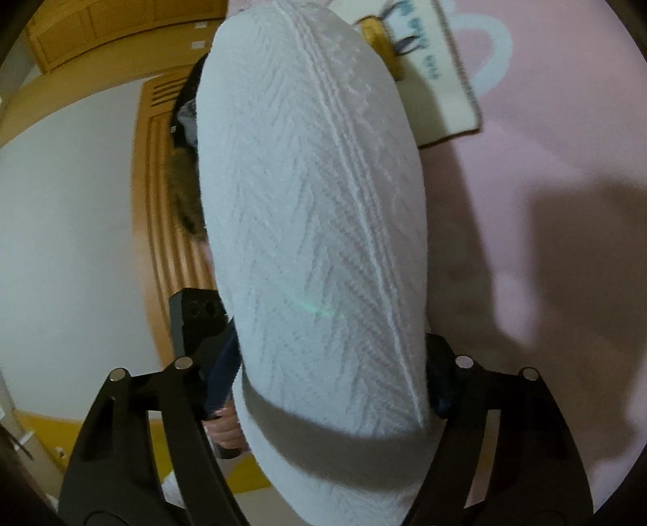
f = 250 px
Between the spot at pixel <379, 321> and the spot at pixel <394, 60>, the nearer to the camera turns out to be the spot at pixel <379, 321>.
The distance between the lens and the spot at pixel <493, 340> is 94mm.
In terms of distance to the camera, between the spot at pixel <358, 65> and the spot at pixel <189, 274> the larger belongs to the spot at pixel <189, 274>.
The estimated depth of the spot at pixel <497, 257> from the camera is 88mm.
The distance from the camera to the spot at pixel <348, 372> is 72mm.
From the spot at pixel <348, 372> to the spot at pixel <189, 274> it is 1035mm.
